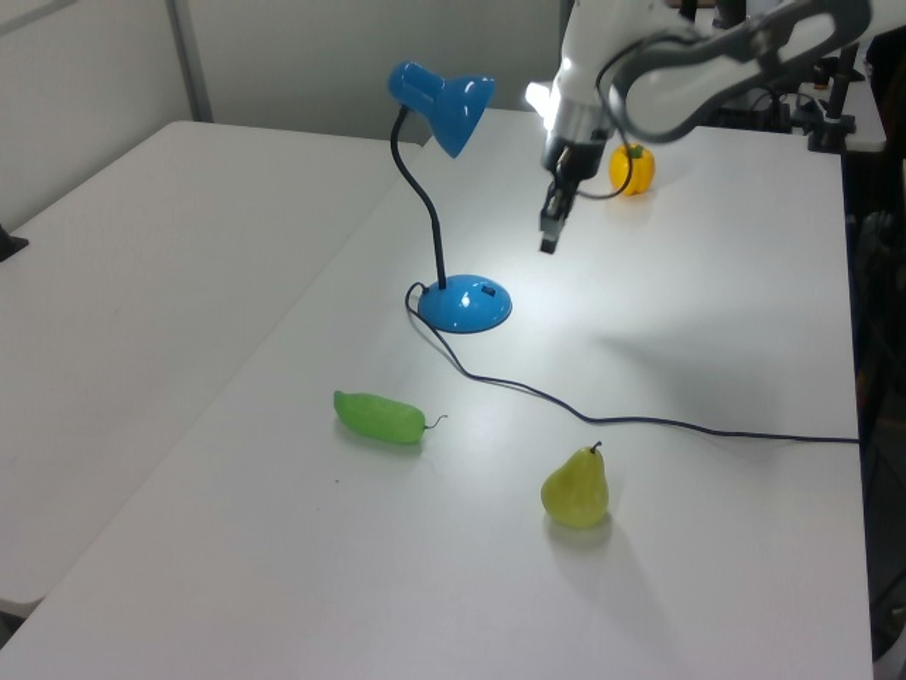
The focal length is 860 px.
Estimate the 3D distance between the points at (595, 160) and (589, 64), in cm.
12.7
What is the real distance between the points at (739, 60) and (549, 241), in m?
0.36
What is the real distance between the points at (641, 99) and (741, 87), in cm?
9.7
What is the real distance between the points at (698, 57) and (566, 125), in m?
0.20
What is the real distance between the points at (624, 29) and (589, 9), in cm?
4.4
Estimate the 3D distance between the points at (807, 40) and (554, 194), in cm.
34.7
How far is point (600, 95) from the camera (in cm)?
99.1
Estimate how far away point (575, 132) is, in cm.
102.0
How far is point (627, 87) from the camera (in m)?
0.89
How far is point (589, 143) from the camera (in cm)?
106.1
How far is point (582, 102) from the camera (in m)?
1.00
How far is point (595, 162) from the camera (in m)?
1.06
